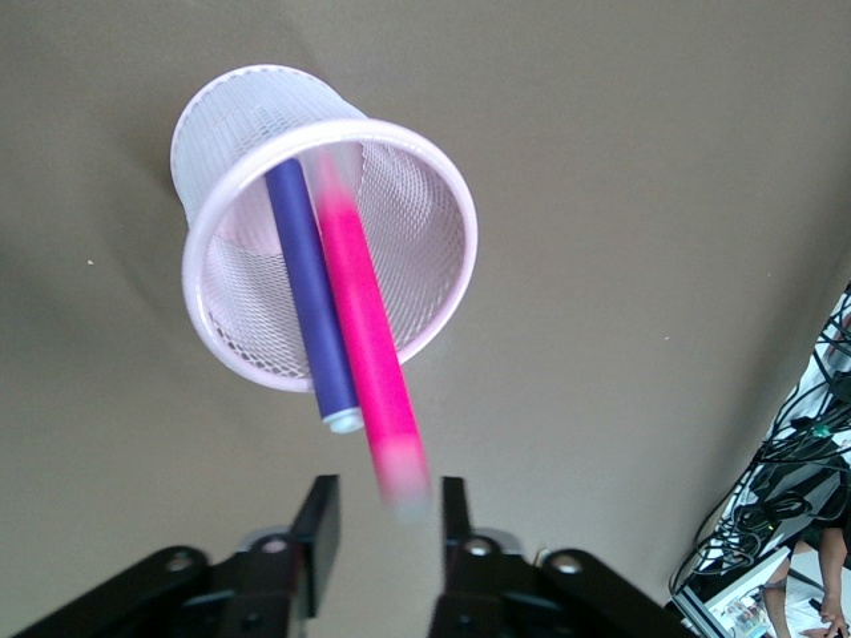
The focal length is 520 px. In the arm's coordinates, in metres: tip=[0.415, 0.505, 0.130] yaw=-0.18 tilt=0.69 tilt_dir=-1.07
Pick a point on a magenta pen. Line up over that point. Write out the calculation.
Magenta pen: at (362, 359)
Where the gripper would land: (278, 298)
Offset right in the image ≈ 0.002 m
Offset up in the image ≈ 0.047 m (measured parallel to the ground, though from here the point appears below the landing spot)
Image right, in the arm's axes = (cos(yaw), sin(yaw)) = (cos(-0.18), sin(-0.18)) = (0.984, -0.179)
Image up, in the arm's axes = (-sin(yaw), cos(yaw)) = (0.179, 0.984)
Move = offset right * image right + offset up * image up = 0.002 * (0.984, -0.179) + 0.047 * (0.179, 0.984) = (0.010, 0.046) m
New position = tip + move = (0.415, 0.505) + (0.010, 0.046) = (0.425, 0.551) m
Length of the move = sqrt(0.010^2 + 0.046^2) = 0.047 m
Lined up already (within 0.02 m)? 0.047 >= 0.02, so no
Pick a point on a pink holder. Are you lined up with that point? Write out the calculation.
Pink holder: at (459, 226)
Where the gripper would land: (278, 298)
Offset right in the image ≈ 0.046 m
Offset up in the image ≈ 0.070 m
Image right, in the arm's axes = (cos(yaw), sin(yaw)) = (cos(-0.18), sin(-0.18)) = (0.984, -0.179)
Image up, in the arm's axes = (-sin(yaw), cos(yaw)) = (0.179, 0.984)
Move = offset right * image right + offset up * image up = 0.046 * (0.984, -0.179) + 0.070 * (0.179, 0.984) = (0.058, 0.061) m
New position = tip + move = (0.415, 0.505) + (0.058, 0.061) = (0.473, 0.566) m
Length of the move = sqrt(0.058^2 + 0.061^2) = 0.084 m
Lined up (within 0.02 m)? 0.084 >= 0.02, so no
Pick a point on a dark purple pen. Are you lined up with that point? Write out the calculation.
Dark purple pen: at (306, 294)
Where the gripper would land: (278, 298)
Offset right in the image ≈ -0.005 m (measured parallel to the ground, though from here the point appears right of the landing spot)
Offset up in the image ≈ 0.056 m
Image right, in the arm's axes = (cos(yaw), sin(yaw)) = (cos(-0.18), sin(-0.18)) = (0.984, -0.179)
Image up, in the arm's axes = (-sin(yaw), cos(yaw)) = (0.179, 0.984)
Move = offset right * image right + offset up * image up = -0.005 * (0.984, -0.179) + 0.056 * (0.179, 0.984) = (0.005, 0.056) m
New position = tip + move = (0.415, 0.505) + (0.005, 0.056) = (0.420, 0.561) m
Length of the move = sqrt(0.005^2 + 0.056^2) = 0.056 m
Lined up (within 0.02 m)? 0.056 >= 0.02, so no
